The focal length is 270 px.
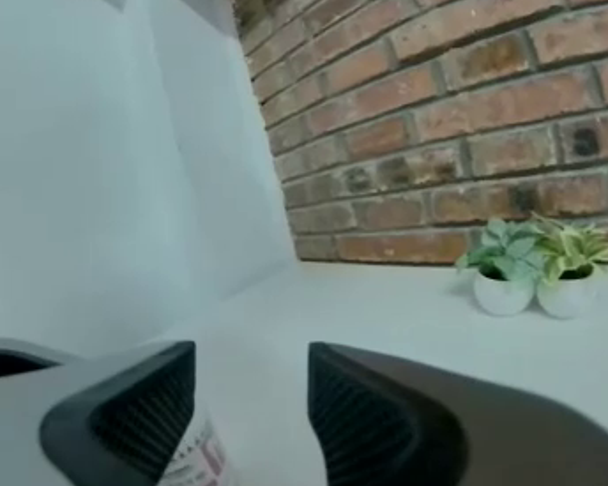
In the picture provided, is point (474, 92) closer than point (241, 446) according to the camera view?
No

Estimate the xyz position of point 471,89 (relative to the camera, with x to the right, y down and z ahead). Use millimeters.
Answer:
(221, -186, 292)

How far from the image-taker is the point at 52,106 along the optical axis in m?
0.337

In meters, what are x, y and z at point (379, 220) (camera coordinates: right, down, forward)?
(0.123, -0.036, 0.440)

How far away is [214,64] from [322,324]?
52.2 centimetres

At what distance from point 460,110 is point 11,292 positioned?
77.1 centimetres

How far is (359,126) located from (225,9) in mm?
430

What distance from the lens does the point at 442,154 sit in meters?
0.345

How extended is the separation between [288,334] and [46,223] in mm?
474

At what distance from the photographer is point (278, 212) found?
565 millimetres

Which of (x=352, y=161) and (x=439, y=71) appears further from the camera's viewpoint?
(x=352, y=161)

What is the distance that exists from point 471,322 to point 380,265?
0.209 meters

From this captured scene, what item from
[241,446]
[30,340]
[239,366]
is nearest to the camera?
[241,446]

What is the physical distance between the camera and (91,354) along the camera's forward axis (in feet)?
1.340

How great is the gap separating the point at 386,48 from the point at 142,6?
19.14 inches

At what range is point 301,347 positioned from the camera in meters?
0.298

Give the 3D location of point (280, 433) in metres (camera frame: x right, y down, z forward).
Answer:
(-0.013, 0.149, 0.188)

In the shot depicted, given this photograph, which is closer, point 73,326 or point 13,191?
point 13,191

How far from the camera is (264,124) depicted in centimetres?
52.8

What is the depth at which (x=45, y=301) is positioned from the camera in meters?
0.350

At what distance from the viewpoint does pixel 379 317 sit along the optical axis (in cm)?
32.0

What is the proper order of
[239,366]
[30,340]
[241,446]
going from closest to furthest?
[241,446] → [239,366] → [30,340]

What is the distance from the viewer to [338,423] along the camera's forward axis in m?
0.095
